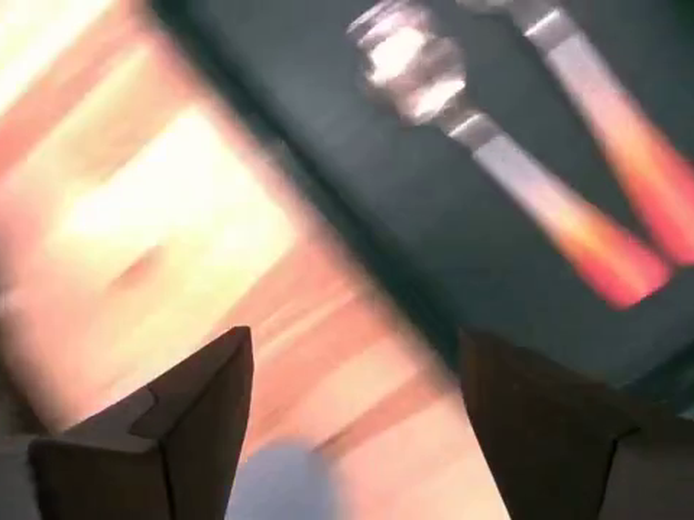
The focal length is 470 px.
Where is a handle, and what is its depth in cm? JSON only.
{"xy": [625, 272], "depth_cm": 21.5}
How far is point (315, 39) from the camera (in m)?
0.24
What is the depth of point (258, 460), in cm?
25.4
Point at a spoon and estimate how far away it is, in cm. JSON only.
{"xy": [415, 71], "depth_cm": 22.9}
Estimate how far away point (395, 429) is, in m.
0.24
